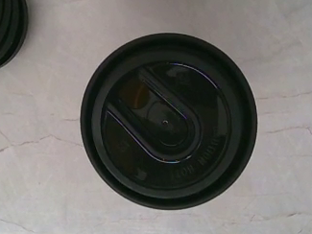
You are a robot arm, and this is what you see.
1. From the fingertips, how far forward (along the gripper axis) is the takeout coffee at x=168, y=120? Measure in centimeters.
8.8cm.
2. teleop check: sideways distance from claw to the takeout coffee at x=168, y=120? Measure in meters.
0.013m to the right.
